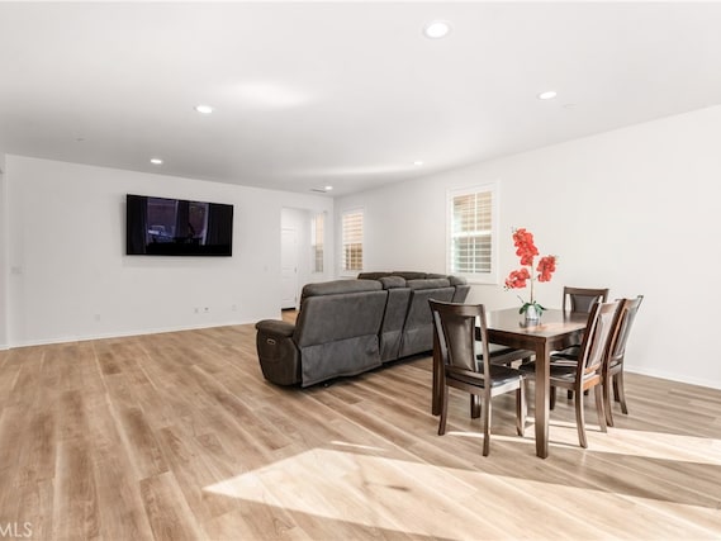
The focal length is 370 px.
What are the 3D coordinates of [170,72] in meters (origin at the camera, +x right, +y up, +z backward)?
(-1.48, 1.53, -2.92)

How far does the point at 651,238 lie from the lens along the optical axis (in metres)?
3.94

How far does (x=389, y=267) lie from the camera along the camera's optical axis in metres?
7.27

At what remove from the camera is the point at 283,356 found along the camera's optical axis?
3434 mm

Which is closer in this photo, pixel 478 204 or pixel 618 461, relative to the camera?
pixel 618 461

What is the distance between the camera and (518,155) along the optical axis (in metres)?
5.07

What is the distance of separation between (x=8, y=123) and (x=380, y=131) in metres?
3.97

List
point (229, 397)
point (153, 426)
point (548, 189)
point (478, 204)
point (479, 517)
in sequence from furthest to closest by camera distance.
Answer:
point (478, 204) → point (548, 189) → point (229, 397) → point (153, 426) → point (479, 517)

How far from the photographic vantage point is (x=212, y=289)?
23.0ft

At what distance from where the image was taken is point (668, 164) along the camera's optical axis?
3840 mm

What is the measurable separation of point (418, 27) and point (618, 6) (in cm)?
114

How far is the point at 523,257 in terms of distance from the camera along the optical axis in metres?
2.99

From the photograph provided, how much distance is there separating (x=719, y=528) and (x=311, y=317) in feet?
8.89

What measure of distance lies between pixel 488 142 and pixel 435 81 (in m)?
1.86

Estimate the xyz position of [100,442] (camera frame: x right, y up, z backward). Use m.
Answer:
(-1.76, -1.17, -2.54)

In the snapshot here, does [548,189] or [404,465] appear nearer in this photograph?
[404,465]

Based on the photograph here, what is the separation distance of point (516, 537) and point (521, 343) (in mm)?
1141

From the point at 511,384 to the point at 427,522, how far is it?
3.71 feet

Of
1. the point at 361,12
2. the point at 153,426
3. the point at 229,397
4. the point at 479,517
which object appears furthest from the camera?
the point at 229,397

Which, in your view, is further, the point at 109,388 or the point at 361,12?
the point at 109,388

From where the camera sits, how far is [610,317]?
2489 mm

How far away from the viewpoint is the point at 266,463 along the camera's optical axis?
89.9 inches

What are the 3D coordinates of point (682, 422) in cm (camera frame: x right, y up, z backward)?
(244, -115, -281)
